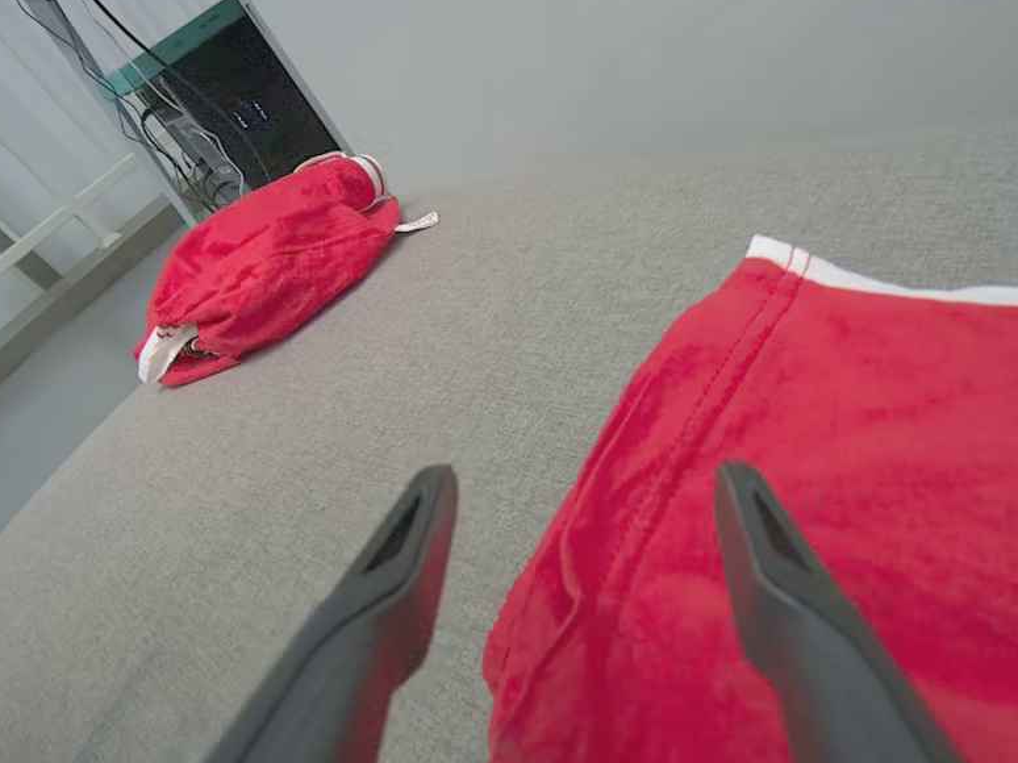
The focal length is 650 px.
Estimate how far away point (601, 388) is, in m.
0.242
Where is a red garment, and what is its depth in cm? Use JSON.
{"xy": [288, 246], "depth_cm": 39.2}
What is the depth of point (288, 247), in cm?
39.2
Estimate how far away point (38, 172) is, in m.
1.822
